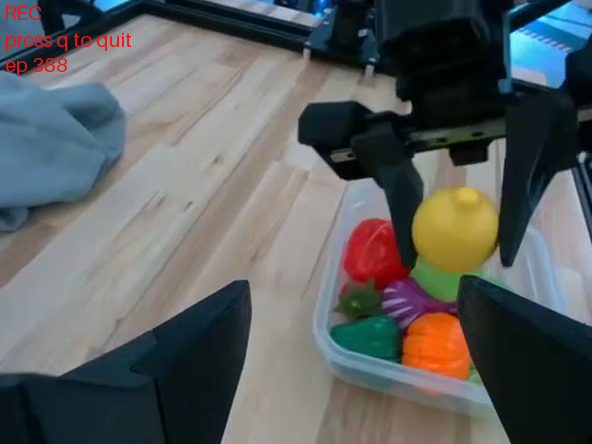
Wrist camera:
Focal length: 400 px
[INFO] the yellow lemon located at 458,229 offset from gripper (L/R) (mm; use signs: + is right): 59
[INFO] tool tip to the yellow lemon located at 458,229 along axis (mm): 87
